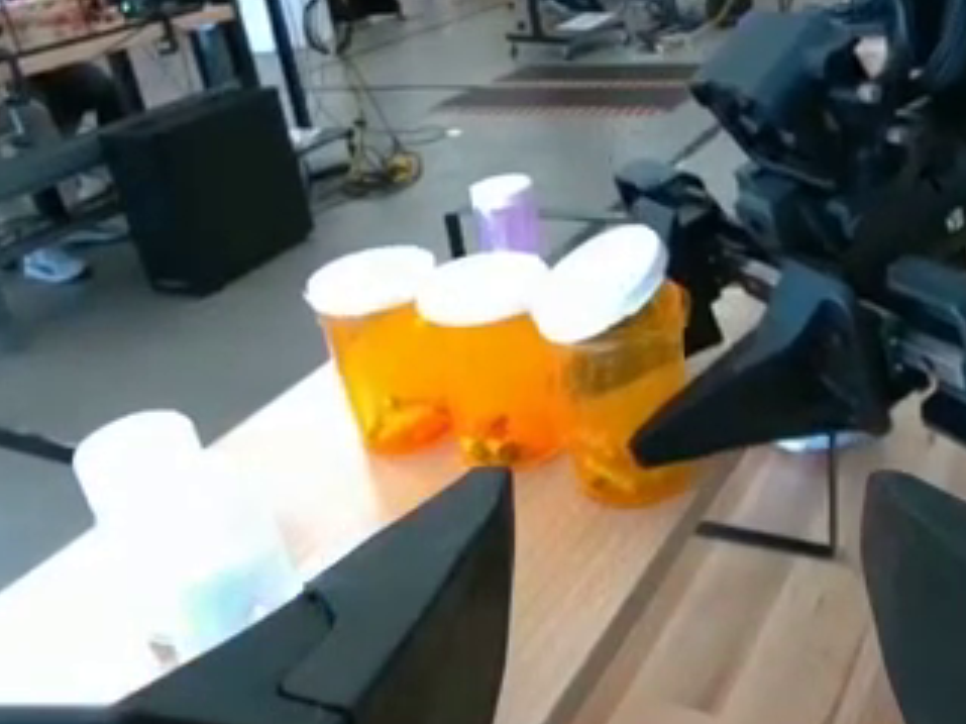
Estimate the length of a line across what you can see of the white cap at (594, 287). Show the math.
Physical span ≈ 4.9 cm
Edges: (537, 326), (661, 244)
Span in pixels = √((661 − 537)² + (326 − 244)²) = 149 px
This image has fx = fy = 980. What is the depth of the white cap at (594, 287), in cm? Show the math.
Distance from the camera = focal length × physical span ÷ span in pixels = 980 × 4.9 ÷ 149 = 32.2 cm
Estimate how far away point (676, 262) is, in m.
0.340
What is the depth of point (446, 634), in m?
0.075
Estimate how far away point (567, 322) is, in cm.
30.4
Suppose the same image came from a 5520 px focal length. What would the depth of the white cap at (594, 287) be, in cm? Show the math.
Distance from the camera = focal length × physical span ÷ span in pixels = 5520 × 4.9 ÷ 149 = 181.5 cm
